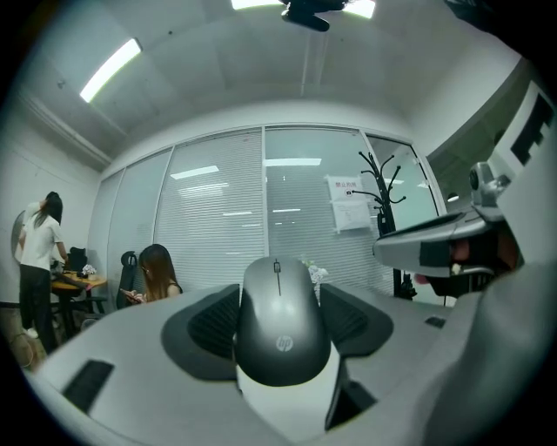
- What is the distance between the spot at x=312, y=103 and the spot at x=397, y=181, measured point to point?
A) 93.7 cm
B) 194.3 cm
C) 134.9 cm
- C
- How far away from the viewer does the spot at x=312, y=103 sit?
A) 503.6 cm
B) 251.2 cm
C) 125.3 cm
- C
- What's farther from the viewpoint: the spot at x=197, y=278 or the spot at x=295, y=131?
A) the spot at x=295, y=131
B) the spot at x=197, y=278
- A
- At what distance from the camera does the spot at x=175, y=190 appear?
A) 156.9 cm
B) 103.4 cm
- B
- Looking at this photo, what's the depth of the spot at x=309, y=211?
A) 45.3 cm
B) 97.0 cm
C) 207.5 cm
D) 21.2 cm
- B
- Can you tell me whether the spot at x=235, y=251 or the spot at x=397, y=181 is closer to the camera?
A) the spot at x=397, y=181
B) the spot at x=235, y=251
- B
